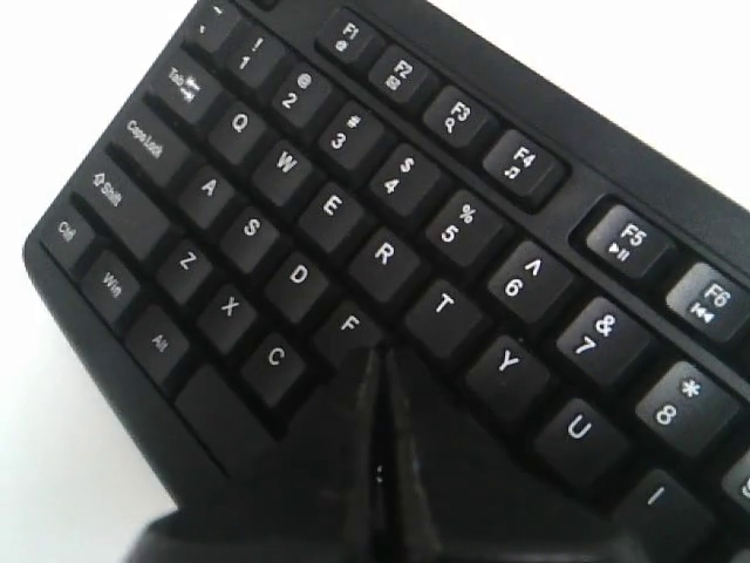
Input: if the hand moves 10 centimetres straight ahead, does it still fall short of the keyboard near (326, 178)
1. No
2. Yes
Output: 1. No
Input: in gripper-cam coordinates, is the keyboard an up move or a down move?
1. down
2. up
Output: 2. up
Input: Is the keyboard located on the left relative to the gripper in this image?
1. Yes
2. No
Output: 1. Yes
